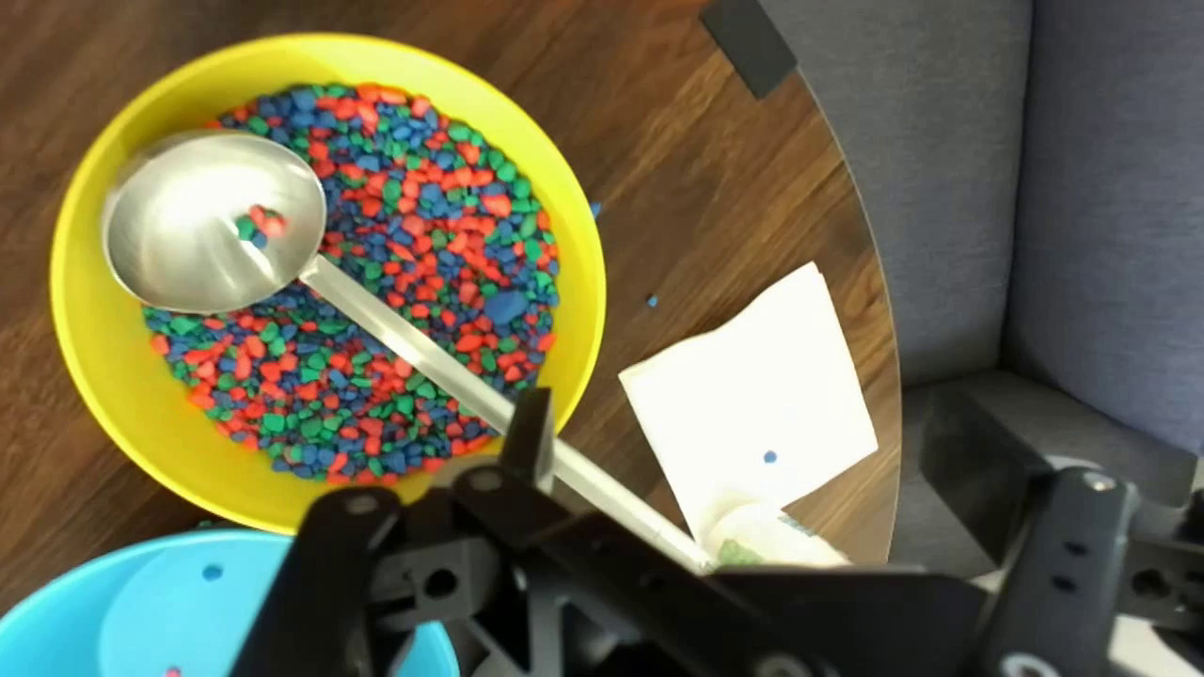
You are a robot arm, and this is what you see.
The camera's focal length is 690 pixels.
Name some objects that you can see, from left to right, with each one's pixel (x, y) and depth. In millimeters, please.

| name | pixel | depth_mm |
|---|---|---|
| yellow bowl | [103, 338] | 224 |
| metal ladle | [169, 237] | 230 |
| blue bowl | [188, 604] | 303 |
| white paper napkin | [767, 405] | 375 |
| gray sofa | [1028, 175] | 1206 |

